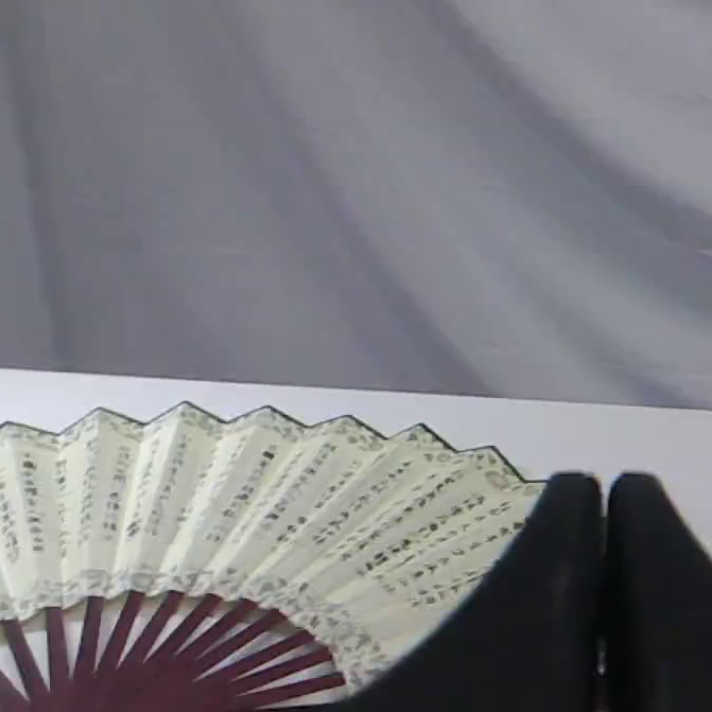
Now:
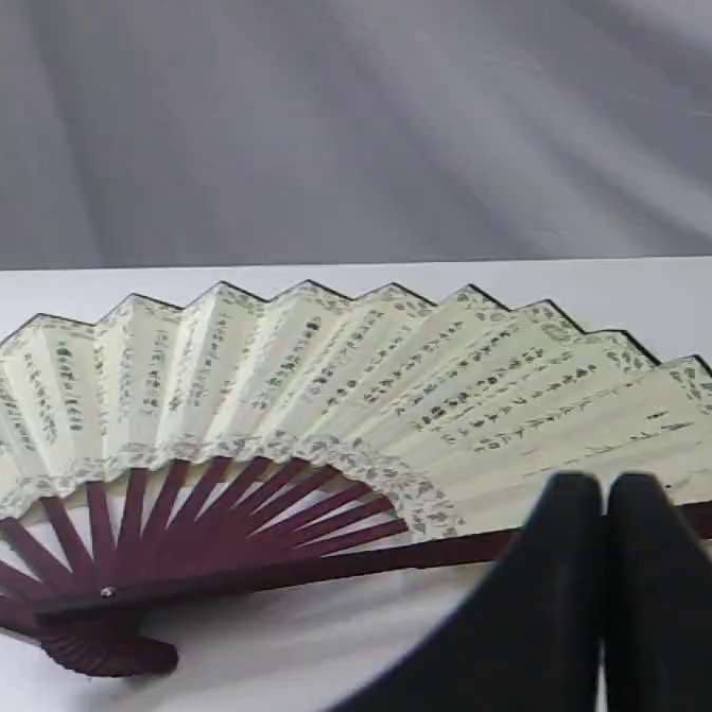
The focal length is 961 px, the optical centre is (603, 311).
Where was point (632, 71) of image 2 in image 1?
[592, 202]
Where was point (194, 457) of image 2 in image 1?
[149, 589]
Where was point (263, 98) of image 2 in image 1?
[235, 190]
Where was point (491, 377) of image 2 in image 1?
[434, 524]
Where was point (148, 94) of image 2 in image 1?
[121, 175]
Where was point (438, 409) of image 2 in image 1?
[382, 555]
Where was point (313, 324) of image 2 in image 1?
[269, 452]
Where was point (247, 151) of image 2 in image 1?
[213, 237]
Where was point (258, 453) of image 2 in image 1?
[209, 590]
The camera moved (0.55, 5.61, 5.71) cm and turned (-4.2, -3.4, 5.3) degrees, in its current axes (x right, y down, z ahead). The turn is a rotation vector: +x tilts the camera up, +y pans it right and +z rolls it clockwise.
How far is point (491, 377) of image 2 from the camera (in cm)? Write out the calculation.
Same point in image 1: (434, 524)
Lens distortion: small
Corrected for the turn = (434, 524) rotated by (4.2, 3.4, -5.3) degrees = (511, 462)
Disparity in y = 462 - 377 = 85 px
Pixels from centre = 462 - 311 = 151 px
Depth = (focal length * move down - pixels from centre * move ahead) / disparity = (961 * 5.61 - 151 * 5.71) / 85 = (5391.21 - 862.21) / 85 = 4529 / 85 = 53.3 cm
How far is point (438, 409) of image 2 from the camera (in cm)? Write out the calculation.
Same point in image 1: (382, 555)
Lens distortion: small
Corrected for the turn = (382, 555) rotated by (4.2, 3.4, -5.3) degrees = (464, 495)
Disparity in y = 495 - 409 = 86 px
Pixels from centre = 495 - 311 = 184 px
Depth = (focal length * move down - pixels from centre * move ahead) / disparity = (961 * 5.61 - 184 * 5.71) / 86 = (5391.21 - 1050.64) / 86 = 4340.57 / 86 = 50.5 cm
